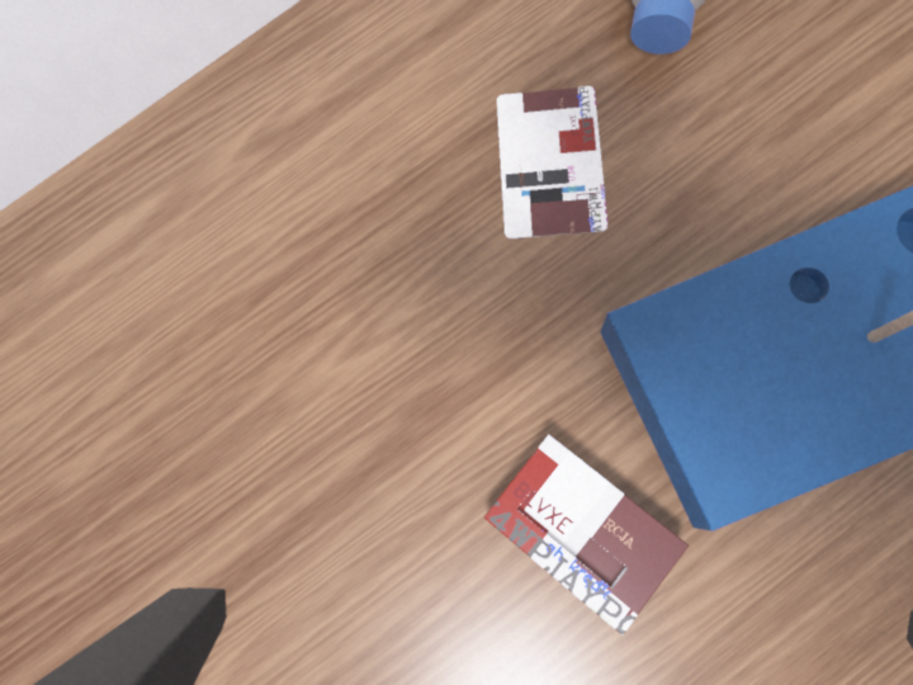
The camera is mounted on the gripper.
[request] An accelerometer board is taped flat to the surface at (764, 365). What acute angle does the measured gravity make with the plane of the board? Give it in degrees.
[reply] 90 degrees
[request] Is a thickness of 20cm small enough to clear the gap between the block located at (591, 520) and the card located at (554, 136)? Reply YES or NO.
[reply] NO
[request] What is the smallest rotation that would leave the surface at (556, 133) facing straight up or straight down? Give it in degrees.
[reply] 0 degrees
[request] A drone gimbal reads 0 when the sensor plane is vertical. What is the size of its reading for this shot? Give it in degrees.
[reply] 75 degrees
